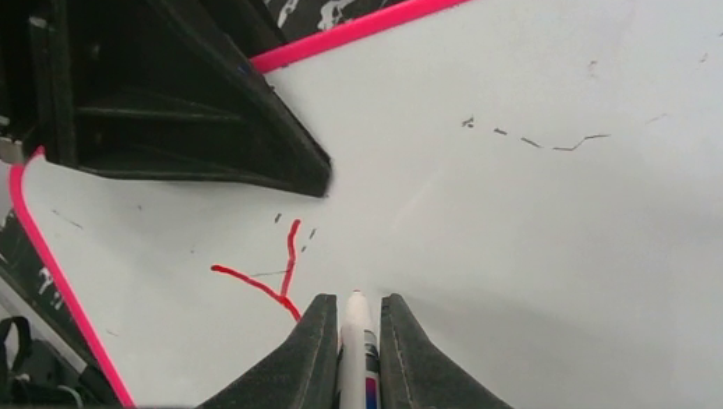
Now determine: the marker at (x=352, y=356) or pixel (x=394, y=247), which is farther from the camera? pixel (x=394, y=247)
How far apart are pixel (x=591, y=147) and the marker at (x=352, y=356) in real space, point to point? 0.111 metres
what is distance between pixel (x=28, y=383) and pixel (x=295, y=270) 0.338 metres
Quick one: depth of pixel (x=543, y=236)? 0.205 metres
